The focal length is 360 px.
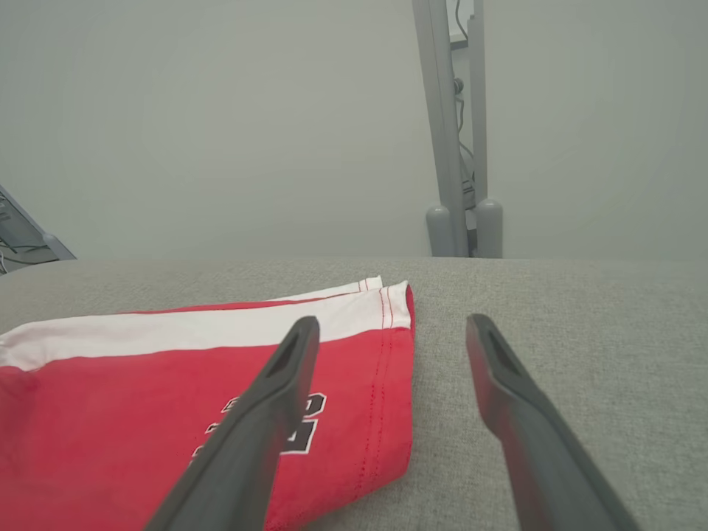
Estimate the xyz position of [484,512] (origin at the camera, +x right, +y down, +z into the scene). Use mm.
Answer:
(49, 94, 127)

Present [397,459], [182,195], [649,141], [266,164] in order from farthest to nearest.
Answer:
[182,195], [266,164], [649,141], [397,459]

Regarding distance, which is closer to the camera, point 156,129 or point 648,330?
point 648,330

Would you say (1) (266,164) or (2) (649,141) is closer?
(2) (649,141)

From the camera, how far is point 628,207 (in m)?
0.451

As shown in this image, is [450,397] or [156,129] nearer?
[450,397]

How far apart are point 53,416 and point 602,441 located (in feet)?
0.937

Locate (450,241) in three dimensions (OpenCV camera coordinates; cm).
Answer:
(15.5, -3.9, 58.0)

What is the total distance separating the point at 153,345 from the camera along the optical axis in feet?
0.816

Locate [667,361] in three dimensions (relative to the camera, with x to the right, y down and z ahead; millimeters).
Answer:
(150, 45, 155)

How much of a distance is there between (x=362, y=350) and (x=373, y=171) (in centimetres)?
39.9

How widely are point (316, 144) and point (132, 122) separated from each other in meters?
0.338

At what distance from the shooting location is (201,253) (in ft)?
2.736

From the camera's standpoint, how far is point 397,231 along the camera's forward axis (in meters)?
0.607

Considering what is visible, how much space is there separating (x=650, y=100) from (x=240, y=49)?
0.500 m

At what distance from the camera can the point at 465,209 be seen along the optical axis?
1.774 feet

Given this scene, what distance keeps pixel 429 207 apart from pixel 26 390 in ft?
1.601

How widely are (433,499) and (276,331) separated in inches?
5.65

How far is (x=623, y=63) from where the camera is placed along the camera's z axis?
0.367 metres

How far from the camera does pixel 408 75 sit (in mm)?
454

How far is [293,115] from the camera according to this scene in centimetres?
54.2

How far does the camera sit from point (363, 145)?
53.3 centimetres

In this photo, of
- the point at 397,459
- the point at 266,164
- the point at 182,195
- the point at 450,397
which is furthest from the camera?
the point at 182,195
